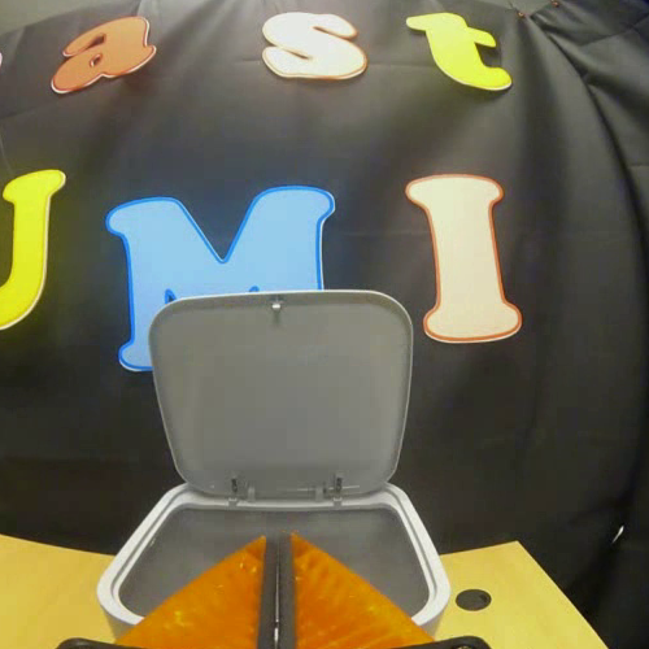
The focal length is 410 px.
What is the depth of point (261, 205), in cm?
56.7
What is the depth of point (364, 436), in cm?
34.0
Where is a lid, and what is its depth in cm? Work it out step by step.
Position in the image: (283, 364)
Endpoints: (158, 397), (407, 392)
Span in pixels = √((407 − 158)² + (397 − 392)²) = 249 px
Real span ≈ 20.6 cm
Distance from the camera = focal length × real span / span in pixels = 410 × 20.6 / 249 = 33.9 cm
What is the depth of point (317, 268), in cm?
57.9
